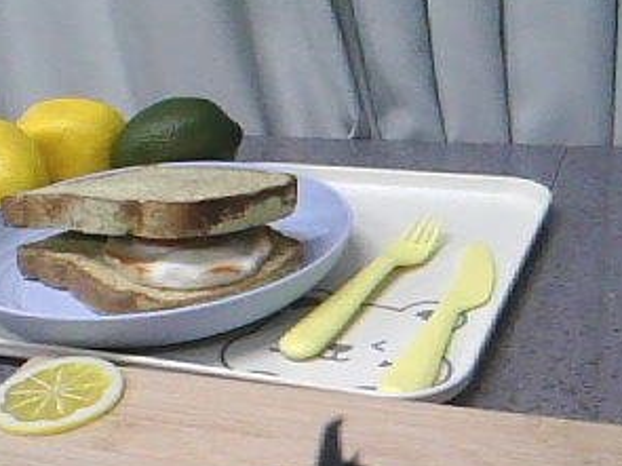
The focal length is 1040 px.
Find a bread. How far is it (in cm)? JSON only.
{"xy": [159, 201], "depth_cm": 50.5}
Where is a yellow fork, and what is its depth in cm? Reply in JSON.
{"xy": [304, 342], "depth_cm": 49.9}
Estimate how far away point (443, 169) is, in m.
0.722
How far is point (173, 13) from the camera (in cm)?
80.0
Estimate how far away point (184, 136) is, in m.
0.676
